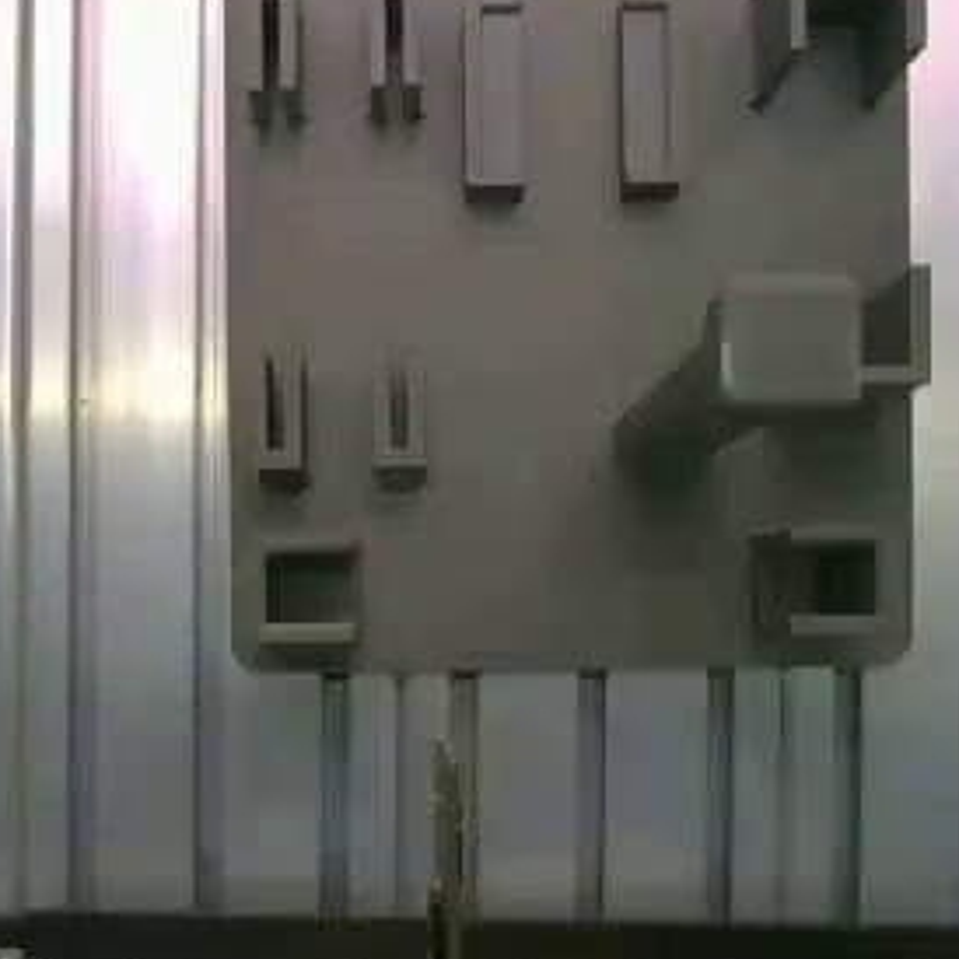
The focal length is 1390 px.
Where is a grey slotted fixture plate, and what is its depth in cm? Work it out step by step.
Pixel: (547, 194)
Edge pixels: (230, 308), (927, 296)
Size in pixels = √((927 − 230)² + (308 − 296)²) = 697 px
Real size ≈ 20.1 cm
Distance = focal length × real size ÷ size in pixels = 1390 × 20.1 ÷ 697 = 40.1 cm
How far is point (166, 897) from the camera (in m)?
0.435
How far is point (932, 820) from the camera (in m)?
0.427
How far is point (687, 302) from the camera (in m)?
0.420
